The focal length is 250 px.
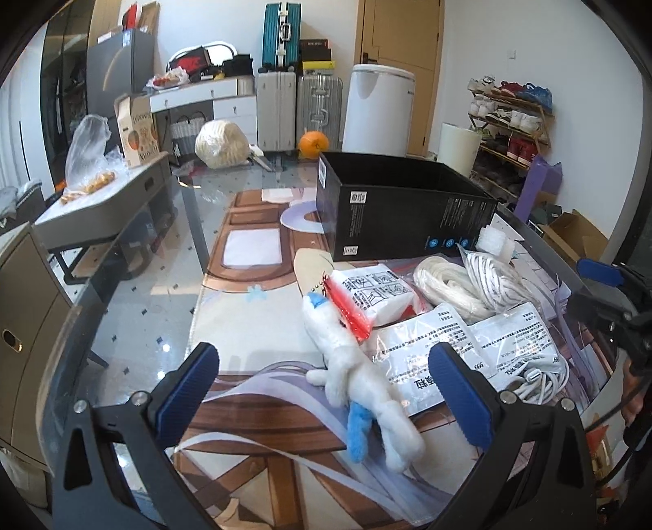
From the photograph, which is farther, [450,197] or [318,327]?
[450,197]

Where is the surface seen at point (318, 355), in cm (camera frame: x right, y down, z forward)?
(-0.4, 5.4, 15.6)

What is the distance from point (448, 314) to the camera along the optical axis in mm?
163

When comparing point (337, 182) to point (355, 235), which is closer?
point (337, 182)

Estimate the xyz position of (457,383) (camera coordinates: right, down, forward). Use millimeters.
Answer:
(52, 44, 81)

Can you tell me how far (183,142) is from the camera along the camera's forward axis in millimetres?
1649

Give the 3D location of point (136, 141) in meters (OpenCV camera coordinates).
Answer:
(-0.821, -0.566, 0.749)

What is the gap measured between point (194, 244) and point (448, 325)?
250 millimetres

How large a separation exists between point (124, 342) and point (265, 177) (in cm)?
34.0

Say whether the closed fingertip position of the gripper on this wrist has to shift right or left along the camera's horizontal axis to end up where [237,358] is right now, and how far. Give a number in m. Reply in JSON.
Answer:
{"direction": "left", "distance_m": 0.056}

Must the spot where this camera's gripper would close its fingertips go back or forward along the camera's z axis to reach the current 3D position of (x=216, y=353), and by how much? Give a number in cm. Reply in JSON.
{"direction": "back", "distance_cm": 3.0}

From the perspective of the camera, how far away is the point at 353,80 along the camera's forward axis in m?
0.388

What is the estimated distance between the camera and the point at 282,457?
10.3 cm

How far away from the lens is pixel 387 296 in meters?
0.154

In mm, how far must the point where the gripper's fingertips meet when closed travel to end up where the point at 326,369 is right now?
31

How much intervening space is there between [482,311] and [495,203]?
0.130 m

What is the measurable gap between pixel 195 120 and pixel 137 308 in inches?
79.95

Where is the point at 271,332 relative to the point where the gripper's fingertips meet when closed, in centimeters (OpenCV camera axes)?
(-3.6, 0.7, 3.6)

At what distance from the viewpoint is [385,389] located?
0.343 feet

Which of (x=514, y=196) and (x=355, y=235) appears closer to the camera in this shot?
(x=355, y=235)

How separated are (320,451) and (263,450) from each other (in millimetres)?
31

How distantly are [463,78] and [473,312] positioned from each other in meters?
2.594

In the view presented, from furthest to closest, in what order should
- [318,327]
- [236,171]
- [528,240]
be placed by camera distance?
1. [236,171]
2. [528,240]
3. [318,327]

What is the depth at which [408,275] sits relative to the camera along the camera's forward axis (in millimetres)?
221

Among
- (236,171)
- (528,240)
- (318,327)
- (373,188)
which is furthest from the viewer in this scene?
(236,171)

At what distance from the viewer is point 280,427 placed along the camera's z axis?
0.116 m

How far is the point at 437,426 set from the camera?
11.7 centimetres
